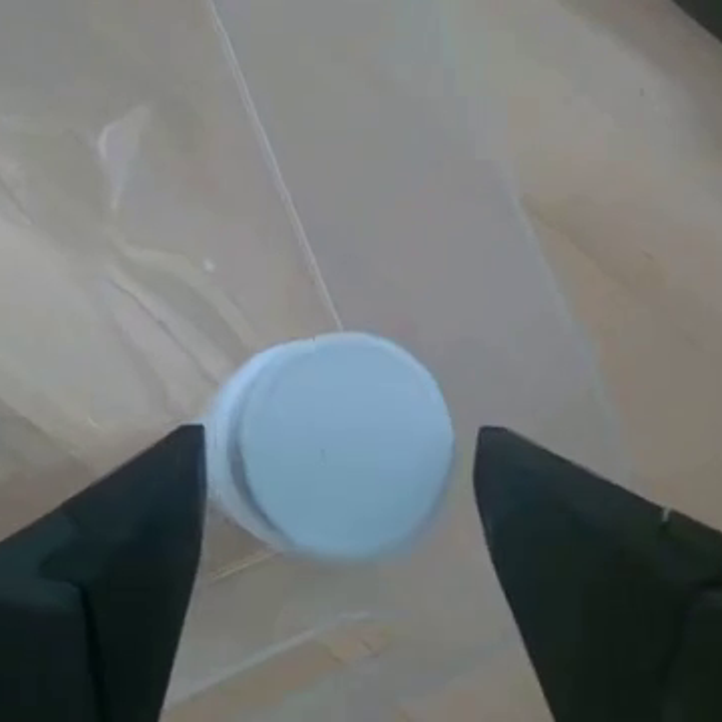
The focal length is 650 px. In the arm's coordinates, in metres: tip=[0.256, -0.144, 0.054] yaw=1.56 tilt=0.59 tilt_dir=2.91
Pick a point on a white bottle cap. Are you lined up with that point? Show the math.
White bottle cap: at (329, 424)
Where the gripper would land: (342, 473)
Offset right in the picture ≈ -0.005 m
Offset up in the picture ≈ 0.007 m
Picture right, in the arm's axes = (cos(yaw), sin(yaw)) = (cos(1.56), sin(1.56)) = (0.011, 1.000)
Picture up, in the arm's axes = (-sin(yaw), cos(yaw)) = (-1.000, 0.011)
Move = offset right · picture right + offset up · picture up = -0.005 · (0.011, 1.000) + 0.007 · (-1.000, 0.011) = (-0.007, -0.005) m
New position = tip + move = (0.256, -0.144) + (-0.007, -0.005) = (0.249, -0.149) m
Length of the move = √((-0.007)² + (-0.005)²) = 0.009 m
Lined up (within 0.02 m)? 0.009 < 0.02, so yes
